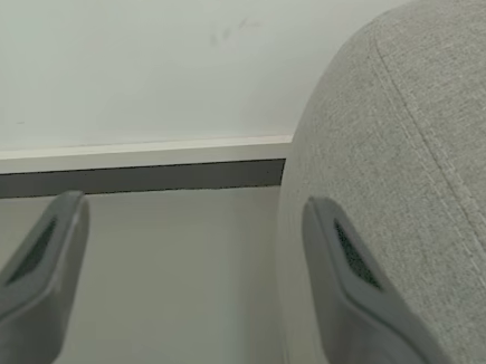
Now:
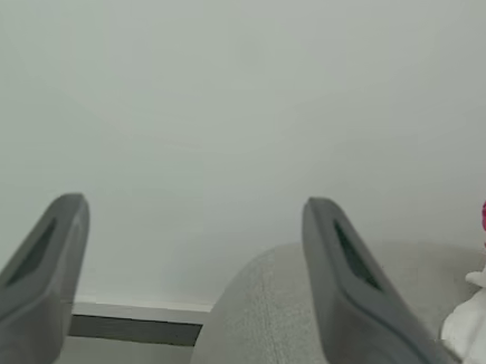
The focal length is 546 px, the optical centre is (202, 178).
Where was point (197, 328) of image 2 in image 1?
[280, 164]
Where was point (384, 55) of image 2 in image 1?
out of view
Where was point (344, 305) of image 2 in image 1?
on the gripper
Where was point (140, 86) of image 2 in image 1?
out of view
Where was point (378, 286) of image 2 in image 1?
on the gripper
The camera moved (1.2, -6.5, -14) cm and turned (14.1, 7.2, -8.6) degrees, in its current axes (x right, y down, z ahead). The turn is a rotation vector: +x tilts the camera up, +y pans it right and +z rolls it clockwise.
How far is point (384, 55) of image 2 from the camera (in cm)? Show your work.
Same point in image 1: out of view, so can't triangulate
Depth by eye ~ 61.1 cm
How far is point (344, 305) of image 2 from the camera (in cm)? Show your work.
Same point in image 1: it moves with the camera, so can't triangulate
Depth by eye ~ 8.1 cm
